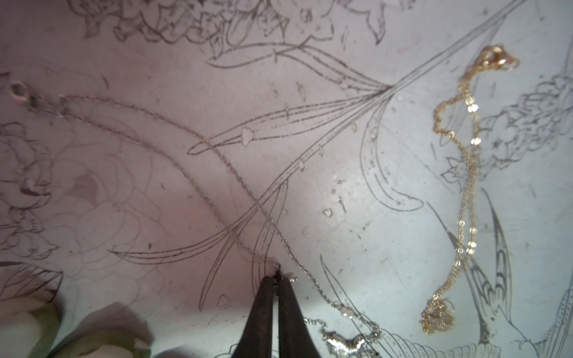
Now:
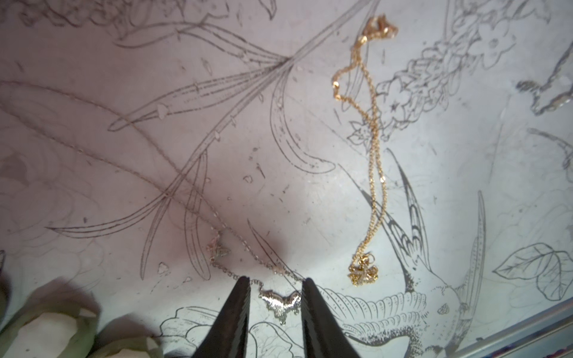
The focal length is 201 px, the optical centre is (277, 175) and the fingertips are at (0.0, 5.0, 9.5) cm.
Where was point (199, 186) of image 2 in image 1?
[274, 217]
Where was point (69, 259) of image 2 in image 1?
[128, 285]
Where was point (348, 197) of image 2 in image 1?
[432, 239]
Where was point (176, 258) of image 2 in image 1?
[238, 291]
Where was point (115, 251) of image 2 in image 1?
[176, 279]
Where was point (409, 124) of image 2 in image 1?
[511, 163]
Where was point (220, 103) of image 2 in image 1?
[310, 131]
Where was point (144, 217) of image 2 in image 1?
[212, 246]
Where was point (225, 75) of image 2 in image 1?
[319, 101]
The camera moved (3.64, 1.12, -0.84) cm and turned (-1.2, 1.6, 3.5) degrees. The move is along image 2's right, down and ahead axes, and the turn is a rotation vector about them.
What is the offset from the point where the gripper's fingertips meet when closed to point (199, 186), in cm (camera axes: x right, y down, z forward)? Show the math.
Match in image 1: (274, 217)
Lens distortion: small
Corrected for the turn = (274, 217) rotated by (1.2, -1.6, -3.5) degrees = (271, 213)
Shift in x = 271 - 199 = 72 px
Pixels from centre = 271 - 277 = -6 px
Depth = (focal length · move right - pixels from centre · move ahead) / shift = (201 · 3.64 - (-6) · (-0.84)) / 72 = (731.64 - 5.04) / 72 = 726.6 / 72 = 10.1 cm
Right of the camera = (x - centre x) · depth / focal length = (199 - 277) · 10.1 / 201 = -3.9 cm
Down from the camera = (y - centre y) · depth / focal length = (186 - 175) · 10.1 / 201 = 0.6 cm
Offset = (right, down, depth) - fingertips = (-3.9, 0.6, 10.1) - (0.0, 5.0, 9.5) = (-3.9, -4.4, 0.6) cm
If I closed now, would that point be between the fingertips? no
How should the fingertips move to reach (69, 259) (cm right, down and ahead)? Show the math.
Match in image 1: (128, 285)
Lens distortion: small
Corrected for the turn = (128, 285) rotated by (1.2, -1.6, -3.5) degrees = (128, 291)
Shift in x = 128 - 69 = 59 px
Pixels from centre = 128 - 277 = -149 px
Depth = (focal length · move right - pixels from centre · move ahead) / shift = (201 · 3.64 - (-149) · (-0.84)) / 59 = (731.64 - 125.16) / 59 = 606.48 / 59 = 10.3 cm
Right of the camera ≈ -10.6 cm
Down from the camera ≈ 4.0 cm
Offset = (right, down, depth) - fingertips = (-10.6, 4.0, 10.3) - (0.0, 5.0, 9.5) = (-10.6, -1.0, 0.8) cm
If I closed now, would that point be between the fingertips? no
